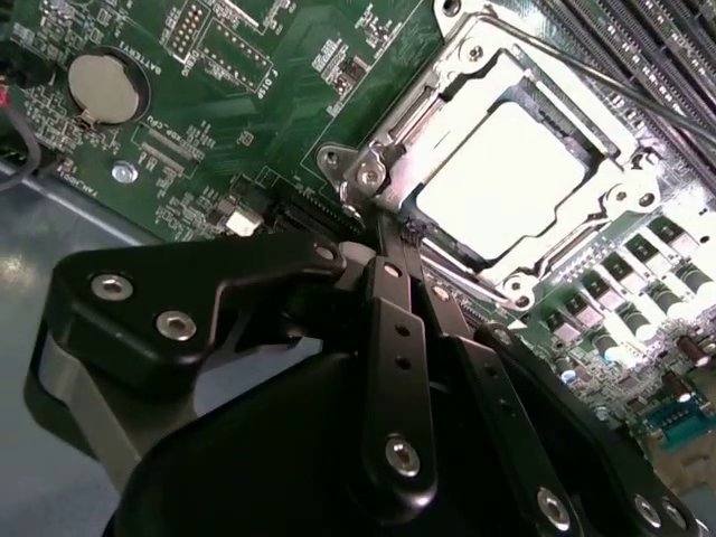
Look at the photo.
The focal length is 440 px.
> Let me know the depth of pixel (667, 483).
Pixel (667, 483) sits about 20.2 cm away.
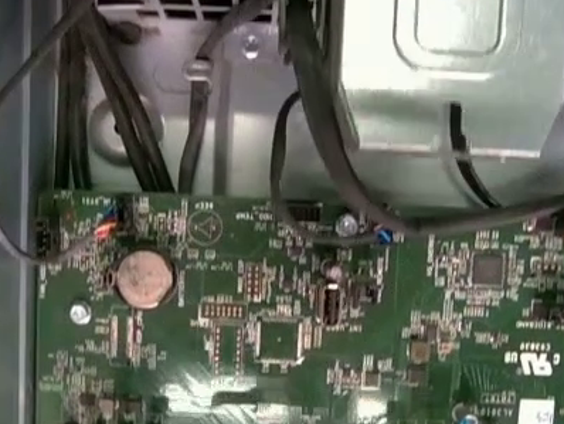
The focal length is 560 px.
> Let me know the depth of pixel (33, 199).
Pixel (33, 199) sits about 19.3 cm away.
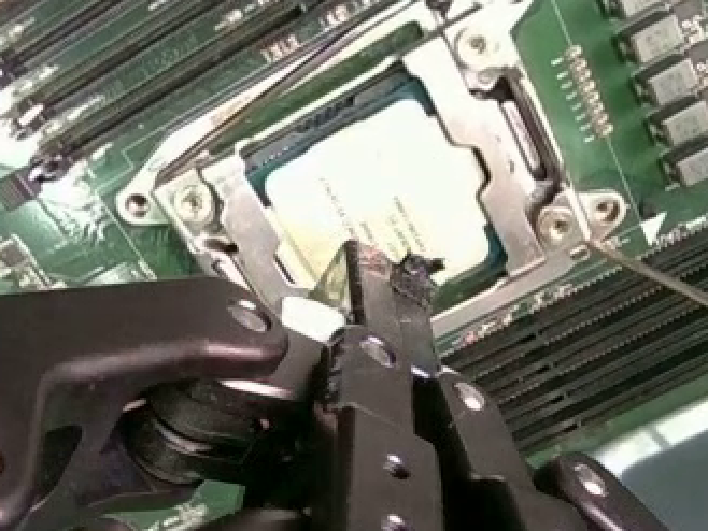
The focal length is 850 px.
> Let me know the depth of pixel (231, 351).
Pixel (231, 351) sits about 10.8 cm away.
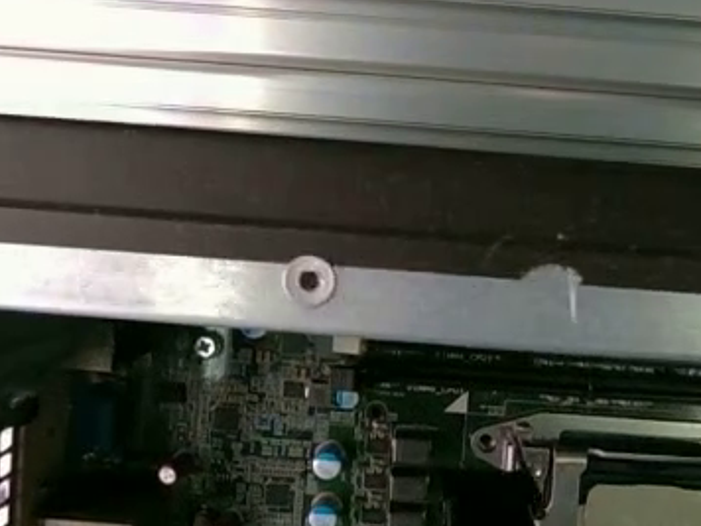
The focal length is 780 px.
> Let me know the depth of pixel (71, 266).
Pixel (71, 266) sits about 7.7 cm away.
